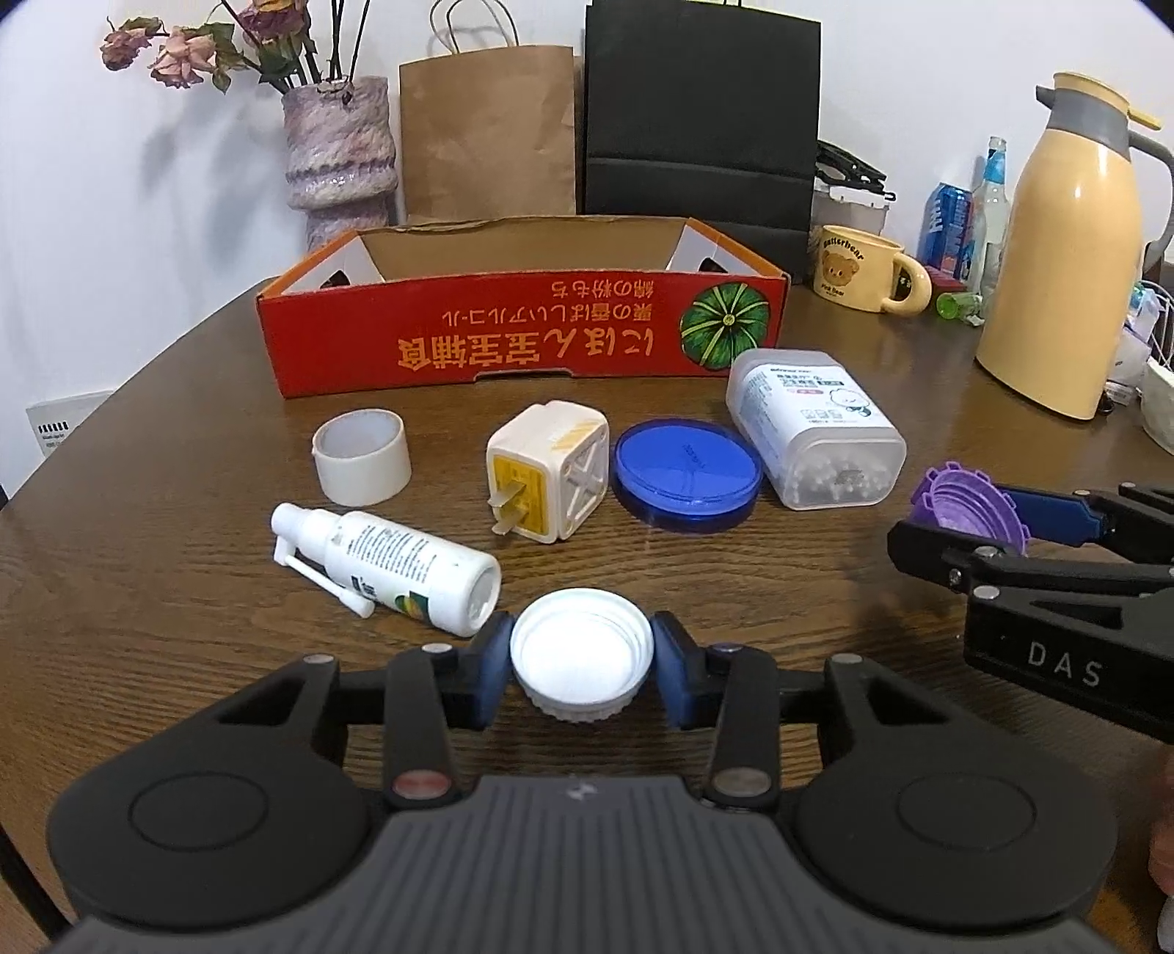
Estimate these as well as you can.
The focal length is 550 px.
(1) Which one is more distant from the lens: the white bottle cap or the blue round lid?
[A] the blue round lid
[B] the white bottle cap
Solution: A
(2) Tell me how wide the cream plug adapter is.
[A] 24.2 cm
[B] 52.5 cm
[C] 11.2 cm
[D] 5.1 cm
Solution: D
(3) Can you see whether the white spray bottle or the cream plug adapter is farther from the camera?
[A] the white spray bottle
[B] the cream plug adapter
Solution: B
